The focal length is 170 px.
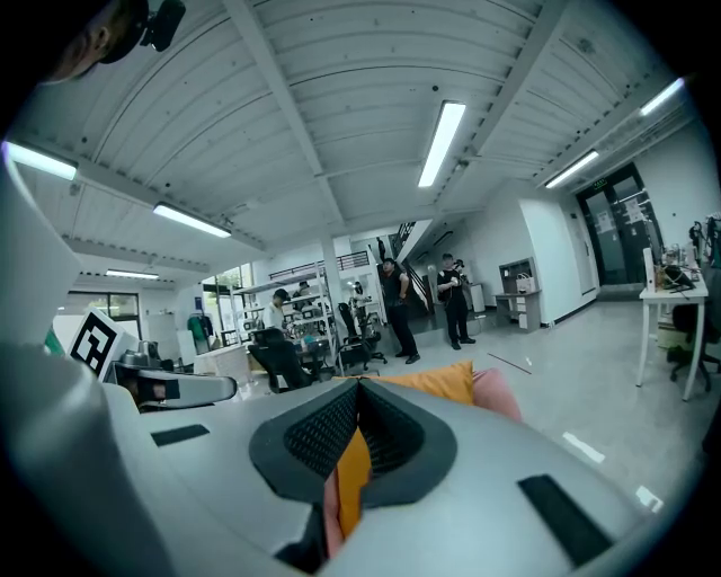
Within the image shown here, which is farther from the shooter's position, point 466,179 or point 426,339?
point 426,339

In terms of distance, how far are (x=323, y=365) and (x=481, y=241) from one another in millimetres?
4424

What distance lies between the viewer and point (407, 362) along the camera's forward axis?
2691mm

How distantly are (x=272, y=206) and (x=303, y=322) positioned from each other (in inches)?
77.50

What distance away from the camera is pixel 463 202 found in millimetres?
3072

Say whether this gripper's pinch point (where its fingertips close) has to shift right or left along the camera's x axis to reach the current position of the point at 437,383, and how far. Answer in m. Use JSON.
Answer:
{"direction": "right", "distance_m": 0.197}

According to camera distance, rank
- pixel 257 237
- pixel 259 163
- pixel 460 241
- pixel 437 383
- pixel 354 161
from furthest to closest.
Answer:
pixel 460 241, pixel 257 237, pixel 354 161, pixel 259 163, pixel 437 383

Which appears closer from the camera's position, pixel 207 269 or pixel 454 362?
pixel 454 362

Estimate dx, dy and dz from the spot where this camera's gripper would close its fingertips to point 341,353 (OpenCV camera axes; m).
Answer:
(-0.247, 0.740, 2.080)

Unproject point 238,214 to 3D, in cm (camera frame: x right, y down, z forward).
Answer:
(-191.6, -123.7, 218.2)

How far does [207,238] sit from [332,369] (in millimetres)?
3345

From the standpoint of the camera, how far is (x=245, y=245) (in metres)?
3.008

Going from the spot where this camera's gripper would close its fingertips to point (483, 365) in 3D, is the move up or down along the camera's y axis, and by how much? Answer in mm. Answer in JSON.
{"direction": "down", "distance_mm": 909}

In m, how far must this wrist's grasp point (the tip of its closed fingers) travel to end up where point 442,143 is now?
1.967

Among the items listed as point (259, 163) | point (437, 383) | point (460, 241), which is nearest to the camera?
point (437, 383)

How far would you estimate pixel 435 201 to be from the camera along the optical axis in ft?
10.029

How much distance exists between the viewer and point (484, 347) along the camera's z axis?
7.842 feet

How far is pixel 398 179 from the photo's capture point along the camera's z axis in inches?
90.25

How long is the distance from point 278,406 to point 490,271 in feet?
15.268

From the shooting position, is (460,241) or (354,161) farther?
(460,241)

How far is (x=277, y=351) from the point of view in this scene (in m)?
1.436

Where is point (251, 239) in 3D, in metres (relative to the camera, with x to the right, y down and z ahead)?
(-2.242, -1.116, 3.063)

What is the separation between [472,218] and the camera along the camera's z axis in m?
3.650

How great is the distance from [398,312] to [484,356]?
152.4cm

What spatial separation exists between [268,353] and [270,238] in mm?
2797

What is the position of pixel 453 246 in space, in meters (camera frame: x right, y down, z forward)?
(2.891, -1.487, 4.844)

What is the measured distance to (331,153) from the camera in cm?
161.7
